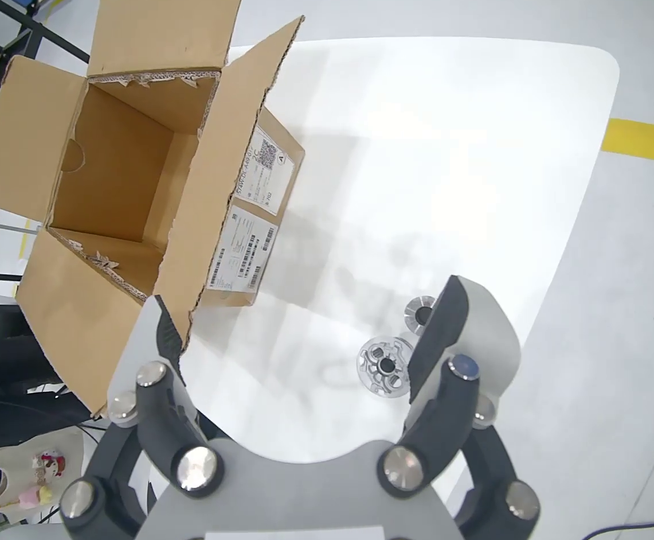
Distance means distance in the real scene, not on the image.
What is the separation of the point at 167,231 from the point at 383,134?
0.403 metres

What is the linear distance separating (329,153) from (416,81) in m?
0.138

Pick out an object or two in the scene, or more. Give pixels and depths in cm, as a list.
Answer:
- white table (442, 136): 32.2 cm

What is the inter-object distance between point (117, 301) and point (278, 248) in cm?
20.0

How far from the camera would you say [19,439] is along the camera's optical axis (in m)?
0.702

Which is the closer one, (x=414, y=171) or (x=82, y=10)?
(x=414, y=171)

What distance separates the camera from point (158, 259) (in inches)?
16.84

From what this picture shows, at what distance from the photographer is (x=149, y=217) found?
51.4 centimetres

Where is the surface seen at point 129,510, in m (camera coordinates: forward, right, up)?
(0.063, -0.048, -0.059)

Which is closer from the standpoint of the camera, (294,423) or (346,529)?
(346,529)

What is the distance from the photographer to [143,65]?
0.297 meters

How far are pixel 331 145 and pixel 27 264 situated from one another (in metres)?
0.473

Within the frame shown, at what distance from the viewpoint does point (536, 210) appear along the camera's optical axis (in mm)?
281

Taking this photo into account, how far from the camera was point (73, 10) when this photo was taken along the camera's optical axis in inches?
83.04

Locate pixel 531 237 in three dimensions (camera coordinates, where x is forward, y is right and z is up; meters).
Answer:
(0.280, 0.202, 0.030)

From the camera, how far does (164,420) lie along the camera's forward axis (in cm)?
6.7

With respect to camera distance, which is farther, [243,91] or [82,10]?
[82,10]

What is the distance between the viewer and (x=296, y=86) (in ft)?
1.344
